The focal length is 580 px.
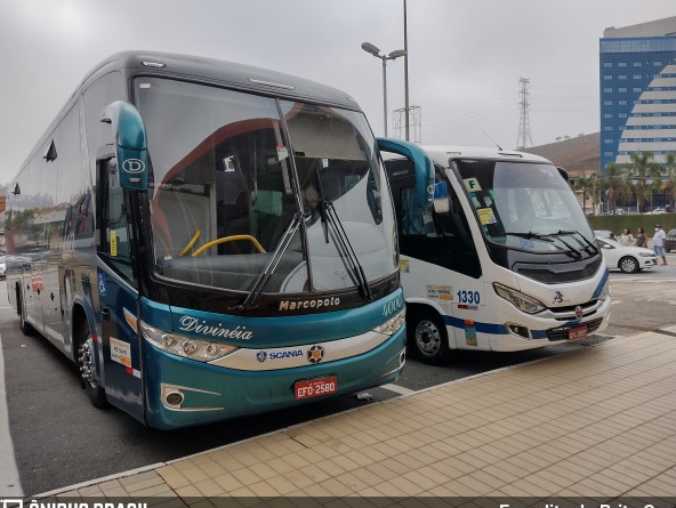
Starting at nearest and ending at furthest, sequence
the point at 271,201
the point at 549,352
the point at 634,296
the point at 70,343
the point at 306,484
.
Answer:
the point at 306,484 < the point at 271,201 < the point at 70,343 < the point at 549,352 < the point at 634,296

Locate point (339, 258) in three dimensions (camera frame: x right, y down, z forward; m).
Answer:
(0.02, 0.04, 5.10)

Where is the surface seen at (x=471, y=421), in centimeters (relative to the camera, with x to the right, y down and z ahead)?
(123, 155, 530)

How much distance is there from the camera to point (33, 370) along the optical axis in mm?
8265

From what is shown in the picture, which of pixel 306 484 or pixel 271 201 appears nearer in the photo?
pixel 306 484

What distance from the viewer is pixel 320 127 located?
17.9ft

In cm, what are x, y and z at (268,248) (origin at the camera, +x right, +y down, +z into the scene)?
(-58, -5, 482)

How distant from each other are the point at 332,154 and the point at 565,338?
3.80 m

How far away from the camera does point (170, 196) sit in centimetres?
457

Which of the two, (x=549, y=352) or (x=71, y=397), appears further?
(x=549, y=352)

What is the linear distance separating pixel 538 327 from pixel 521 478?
2960 mm

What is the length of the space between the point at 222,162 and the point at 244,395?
1921mm

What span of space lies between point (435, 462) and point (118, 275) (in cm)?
295

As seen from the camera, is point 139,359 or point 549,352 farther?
point 549,352

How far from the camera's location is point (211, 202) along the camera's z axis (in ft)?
15.5

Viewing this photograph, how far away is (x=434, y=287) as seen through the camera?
25.1 feet

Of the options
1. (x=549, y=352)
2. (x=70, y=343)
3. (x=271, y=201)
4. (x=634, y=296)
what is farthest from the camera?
(x=634, y=296)

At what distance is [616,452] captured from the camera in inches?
183

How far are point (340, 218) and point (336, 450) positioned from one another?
1.99 meters

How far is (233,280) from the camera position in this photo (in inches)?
180

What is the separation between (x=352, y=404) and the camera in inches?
237

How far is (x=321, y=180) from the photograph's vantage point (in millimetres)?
5214

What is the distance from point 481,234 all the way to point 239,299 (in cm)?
369
